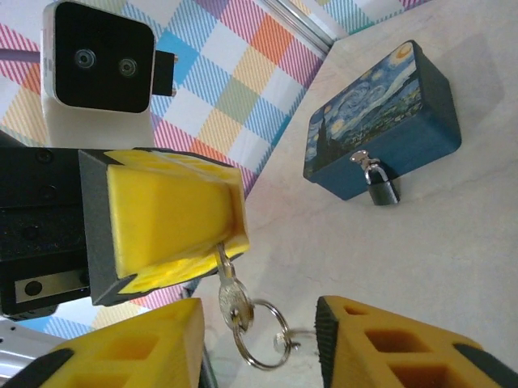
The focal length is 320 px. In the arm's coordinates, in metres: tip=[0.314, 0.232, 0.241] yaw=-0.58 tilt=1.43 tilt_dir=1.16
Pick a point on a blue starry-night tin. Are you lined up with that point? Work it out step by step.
Blue starry-night tin: pixel (380, 113)
Where the gripper would land if lowered straight down: below the picture
Error right in the picture ≈ 0.034 m
Error up in the picture ≈ 0.279 m
Picture right, in the arm's axes = (cos(yaw), sin(yaw)) = (cos(-0.58), sin(-0.58)) = (0.836, -0.548)
Picture up, in the arm's axes = (-sin(yaw), cos(yaw)) = (0.548, 0.836)
Move = error right * picture right + error up * picture up = 0.034 * (0.836, -0.548) + 0.279 * (0.548, 0.836) = (0.181, 0.215) m
New position = tip + move = (0.314, 0.232) + (0.181, 0.215) = (0.495, 0.447) m
Distance to move = sqrt(0.181^2 + 0.215^2) = 0.281 m
Lined up (within 0.02 m)? 0.281 >= 0.02, so no
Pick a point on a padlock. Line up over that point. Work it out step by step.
Padlock: pixel (381, 187)
Where the gripper would land if lowered straight down: below the picture
Error right in the picture ≈ -0.020 m
Error up in the picture ≈ 0.243 m
Picture right, in the arm's axes = (cos(yaw), sin(yaw)) = (cos(-0.58), sin(-0.58)) = (0.836, -0.548)
Picture up, in the arm's axes = (-sin(yaw), cos(yaw)) = (0.548, 0.836)
Move = error right * picture right + error up * picture up = -0.020 * (0.836, -0.548) + 0.243 * (0.548, 0.836) = (0.116, 0.214) m
New position = tip + move = (0.314, 0.232) + (0.116, 0.214) = (0.430, 0.446) m
Distance to move = sqrt(0.116^2 + 0.214^2) = 0.243 m
Already lined up (within 0.02 m)? 0.243 >= 0.02, so no
